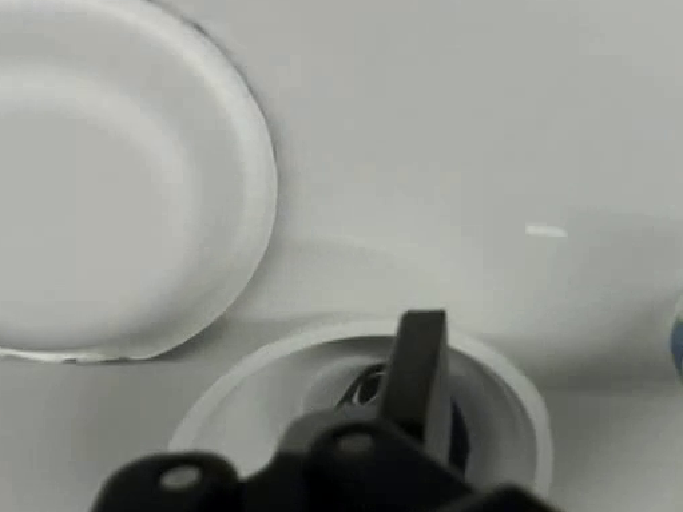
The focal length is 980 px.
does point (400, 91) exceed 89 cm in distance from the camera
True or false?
False.
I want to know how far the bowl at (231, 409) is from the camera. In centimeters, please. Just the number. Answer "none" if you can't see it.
41.5
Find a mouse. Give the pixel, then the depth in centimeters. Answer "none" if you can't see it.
none
